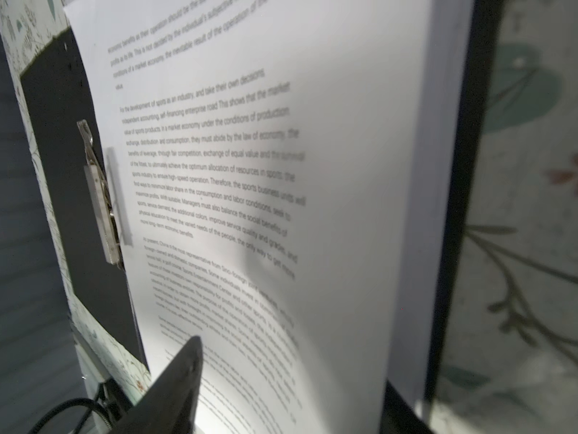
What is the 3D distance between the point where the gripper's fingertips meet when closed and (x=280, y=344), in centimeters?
2.4

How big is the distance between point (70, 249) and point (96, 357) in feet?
0.65

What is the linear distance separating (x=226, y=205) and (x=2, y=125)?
514 millimetres

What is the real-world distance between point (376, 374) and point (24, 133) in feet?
1.95

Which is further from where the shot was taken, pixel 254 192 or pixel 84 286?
pixel 84 286

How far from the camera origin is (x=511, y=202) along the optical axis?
66 millimetres

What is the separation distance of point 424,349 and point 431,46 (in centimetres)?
8.5

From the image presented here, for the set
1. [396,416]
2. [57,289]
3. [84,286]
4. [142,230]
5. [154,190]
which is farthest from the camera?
[57,289]

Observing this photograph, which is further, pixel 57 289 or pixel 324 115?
pixel 57 289

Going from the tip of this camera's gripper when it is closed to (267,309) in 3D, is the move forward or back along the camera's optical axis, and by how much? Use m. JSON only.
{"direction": "forward", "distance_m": 0.023}

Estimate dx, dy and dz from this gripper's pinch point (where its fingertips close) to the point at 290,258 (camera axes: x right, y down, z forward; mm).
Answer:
(8, -32, 7)

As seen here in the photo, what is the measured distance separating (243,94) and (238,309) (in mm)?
101

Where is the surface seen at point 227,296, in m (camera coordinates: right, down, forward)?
(-0.035, 0.042, 0.136)

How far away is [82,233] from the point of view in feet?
0.92

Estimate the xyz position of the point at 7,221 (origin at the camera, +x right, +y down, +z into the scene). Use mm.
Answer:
(-483, 8, 384)

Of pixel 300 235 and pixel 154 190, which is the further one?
pixel 154 190

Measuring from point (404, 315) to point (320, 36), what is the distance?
3.47 inches

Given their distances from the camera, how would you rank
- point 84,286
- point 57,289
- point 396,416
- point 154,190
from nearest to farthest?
point 396,416
point 154,190
point 84,286
point 57,289

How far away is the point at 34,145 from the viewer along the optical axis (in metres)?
0.33

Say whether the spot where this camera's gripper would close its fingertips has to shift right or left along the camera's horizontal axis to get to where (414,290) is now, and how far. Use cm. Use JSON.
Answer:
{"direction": "right", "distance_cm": 4.7}

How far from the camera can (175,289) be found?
16.6cm

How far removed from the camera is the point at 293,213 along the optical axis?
95 millimetres

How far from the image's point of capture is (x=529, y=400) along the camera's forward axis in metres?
0.07

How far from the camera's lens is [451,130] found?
0.218ft

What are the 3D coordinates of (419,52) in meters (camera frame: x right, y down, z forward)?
(0.033, -0.039, 0.064)

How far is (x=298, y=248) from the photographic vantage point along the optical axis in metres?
0.10

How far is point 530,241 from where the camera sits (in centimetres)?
6.7
